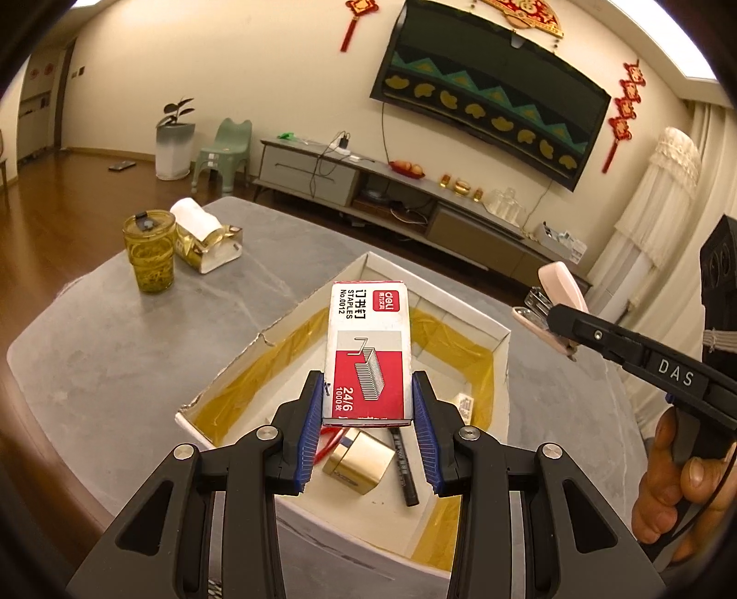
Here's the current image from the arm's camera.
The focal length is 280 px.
the black marker at pixel (406, 465) camera distance: 27.1 cm
camera depth of the white roll at pixel (191, 216): 39.6 cm
sensor-to-gold box at pixel (358, 460) distance: 23.3 cm
range to the stapler at pixel (564, 288): 15.0 cm
depth at the spot at pixel (237, 412): 23.5 cm
d(the black marker at pixel (406, 465), the stapler at pixel (564, 288)): 23.5 cm
measured depth of the open white cardboard box at pixel (499, 331): 34.4 cm
nearer to lens (the spot at pixel (283, 106) / the spot at pixel (138, 448)): the spot at pixel (138, 448)
